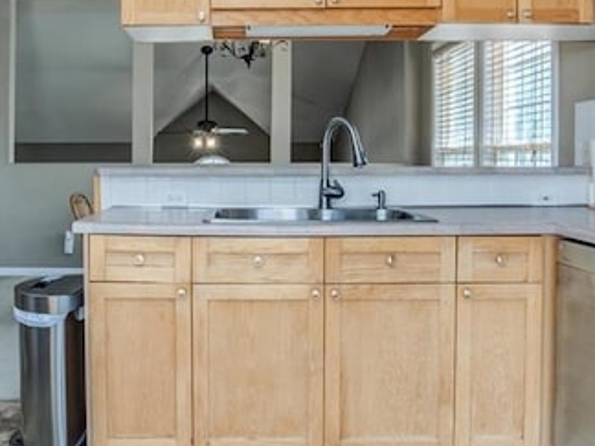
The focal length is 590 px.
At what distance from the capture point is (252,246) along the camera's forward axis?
6.61ft

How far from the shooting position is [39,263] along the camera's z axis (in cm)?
500

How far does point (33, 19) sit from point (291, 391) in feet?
16.2

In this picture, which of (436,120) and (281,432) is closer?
(281,432)

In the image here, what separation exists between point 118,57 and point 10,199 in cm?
214

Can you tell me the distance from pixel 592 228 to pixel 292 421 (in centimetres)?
118

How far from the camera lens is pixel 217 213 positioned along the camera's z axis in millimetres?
2477

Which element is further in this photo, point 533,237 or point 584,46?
point 584,46

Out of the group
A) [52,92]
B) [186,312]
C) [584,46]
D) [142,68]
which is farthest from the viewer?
[52,92]

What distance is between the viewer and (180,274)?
2.01 metres

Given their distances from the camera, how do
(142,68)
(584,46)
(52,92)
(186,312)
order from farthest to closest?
1. (52,92)
2. (142,68)
3. (584,46)
4. (186,312)

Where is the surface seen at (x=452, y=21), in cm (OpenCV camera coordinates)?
(63, -83, 242)

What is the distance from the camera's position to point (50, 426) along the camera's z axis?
2.15m

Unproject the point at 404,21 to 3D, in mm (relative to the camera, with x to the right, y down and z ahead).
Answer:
(435, -837, 2403)

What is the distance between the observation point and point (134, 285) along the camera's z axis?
2000 mm

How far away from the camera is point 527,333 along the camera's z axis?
2.18 meters

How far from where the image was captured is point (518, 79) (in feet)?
11.3

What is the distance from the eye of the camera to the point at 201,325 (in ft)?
6.68

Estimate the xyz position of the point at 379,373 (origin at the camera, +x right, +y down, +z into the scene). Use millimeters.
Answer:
(269, 509, 2137)

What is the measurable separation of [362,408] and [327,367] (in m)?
0.19

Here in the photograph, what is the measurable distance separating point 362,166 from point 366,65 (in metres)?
4.43

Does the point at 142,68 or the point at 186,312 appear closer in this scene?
the point at 186,312

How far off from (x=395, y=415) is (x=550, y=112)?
1.82 m
